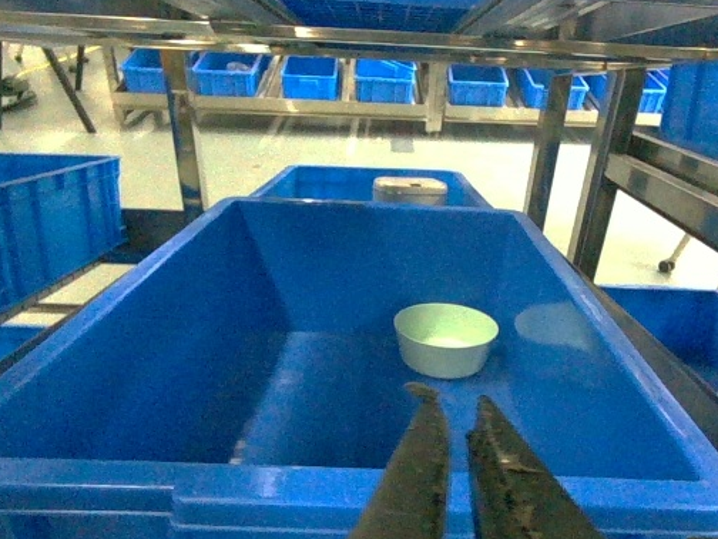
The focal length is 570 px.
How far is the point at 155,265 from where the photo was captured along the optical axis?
0.46 metres

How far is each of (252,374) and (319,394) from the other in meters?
0.08

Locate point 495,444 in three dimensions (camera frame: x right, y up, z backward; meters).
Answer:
(0.020, -0.026, -0.081)

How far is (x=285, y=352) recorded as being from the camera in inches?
26.61

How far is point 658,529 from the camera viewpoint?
223 millimetres

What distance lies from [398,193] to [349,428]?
516 millimetres

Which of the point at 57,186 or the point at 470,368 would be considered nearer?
the point at 470,368

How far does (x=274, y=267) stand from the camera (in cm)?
70.5

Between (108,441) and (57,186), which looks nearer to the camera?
(108,441)

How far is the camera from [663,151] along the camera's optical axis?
0.87 metres

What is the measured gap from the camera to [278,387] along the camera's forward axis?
0.61 m

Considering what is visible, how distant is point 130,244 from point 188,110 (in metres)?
0.30

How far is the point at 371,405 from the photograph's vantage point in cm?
58.2

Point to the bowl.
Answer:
(448,338)

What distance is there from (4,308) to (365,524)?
0.89 metres

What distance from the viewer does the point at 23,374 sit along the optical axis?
305mm

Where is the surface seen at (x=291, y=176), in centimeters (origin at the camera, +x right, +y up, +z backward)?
(-11.7, 16.4, -102.4)

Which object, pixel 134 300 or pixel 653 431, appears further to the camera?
pixel 134 300
